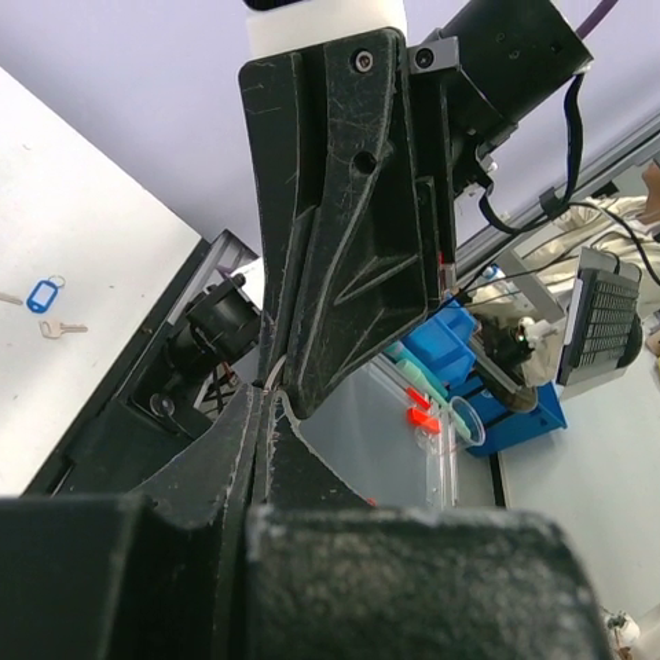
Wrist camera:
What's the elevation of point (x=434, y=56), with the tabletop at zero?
Its height is 45.6 cm.
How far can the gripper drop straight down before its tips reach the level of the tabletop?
I'd estimate 37.9 cm.
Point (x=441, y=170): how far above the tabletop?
It's 43.3 cm up.
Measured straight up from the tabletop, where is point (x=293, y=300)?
Its height is 38.9 cm.
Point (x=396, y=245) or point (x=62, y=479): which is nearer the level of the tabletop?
Point (x=62, y=479) is lower.
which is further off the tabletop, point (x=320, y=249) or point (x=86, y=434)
It's point (x=320, y=249).
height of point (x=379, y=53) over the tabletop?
Its height is 44.7 cm.
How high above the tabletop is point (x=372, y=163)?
It's 42.6 cm up.
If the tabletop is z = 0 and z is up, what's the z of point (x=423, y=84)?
It's 44.7 cm up.
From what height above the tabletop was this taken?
It's 47.6 cm up.
